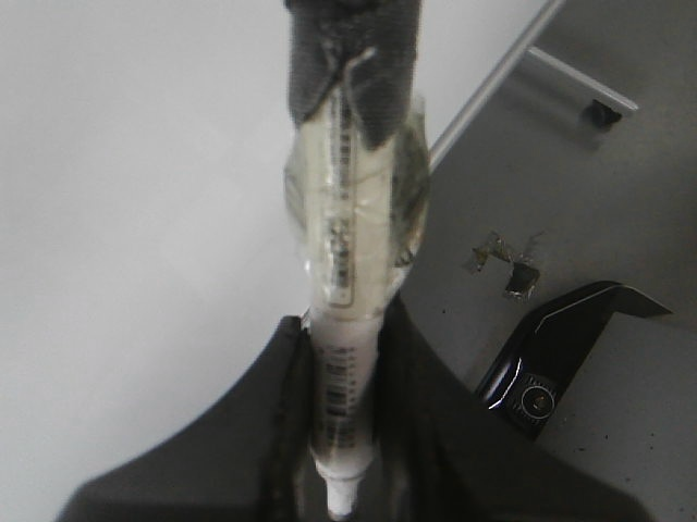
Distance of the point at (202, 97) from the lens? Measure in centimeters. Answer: It's about 29.5 cm away.
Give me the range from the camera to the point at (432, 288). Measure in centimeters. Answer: Around 109.5 cm.
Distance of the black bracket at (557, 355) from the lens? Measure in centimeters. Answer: About 90.1 cm.
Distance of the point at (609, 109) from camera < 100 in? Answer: yes
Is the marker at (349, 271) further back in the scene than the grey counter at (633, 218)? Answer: no
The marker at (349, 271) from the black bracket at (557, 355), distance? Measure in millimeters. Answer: I get 902 mm.
